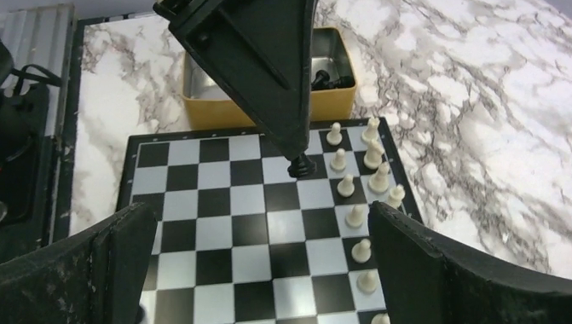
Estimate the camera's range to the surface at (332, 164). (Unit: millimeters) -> 372 mm
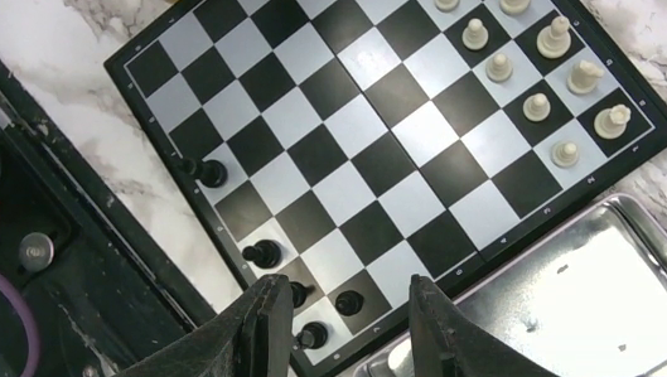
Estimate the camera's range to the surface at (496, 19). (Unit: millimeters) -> 345 mm
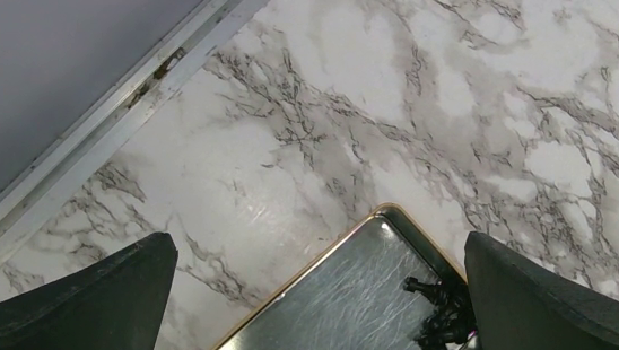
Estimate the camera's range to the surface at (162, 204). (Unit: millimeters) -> 355 mm
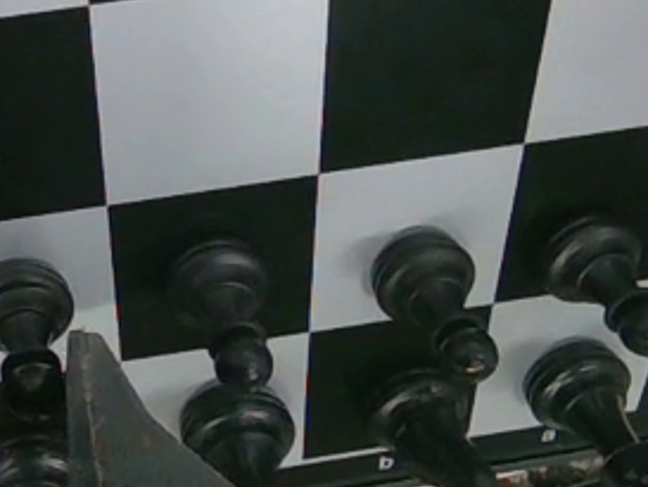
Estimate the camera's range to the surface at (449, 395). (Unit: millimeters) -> 185 mm
